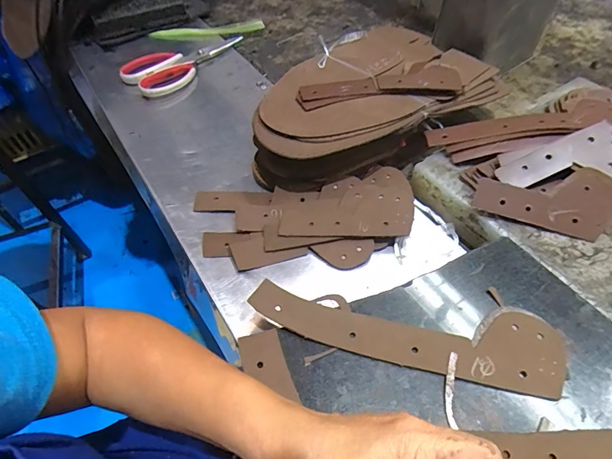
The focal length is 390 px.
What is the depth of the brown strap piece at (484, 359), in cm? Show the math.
Edge pixels: (255, 290), (567, 364)
Physical size: about 25.8 cm
Size in pixels = sqrt((567 - 255)^2 + (364 - 290)^2) = 321 px
Depth = focal length * physical size / size in pixels = 390 * 25.8 / 321 = 31.3 cm
